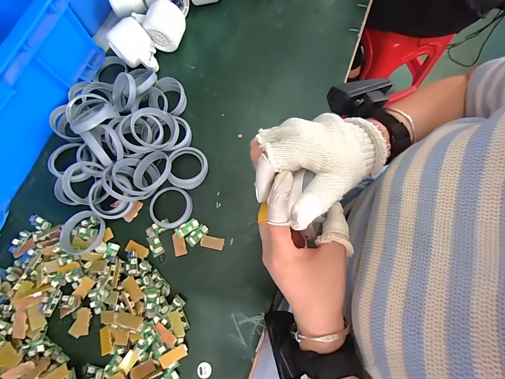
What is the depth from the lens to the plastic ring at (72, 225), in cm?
34.0
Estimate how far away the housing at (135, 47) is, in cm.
39.8
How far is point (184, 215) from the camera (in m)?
0.35
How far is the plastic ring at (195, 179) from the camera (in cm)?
36.4
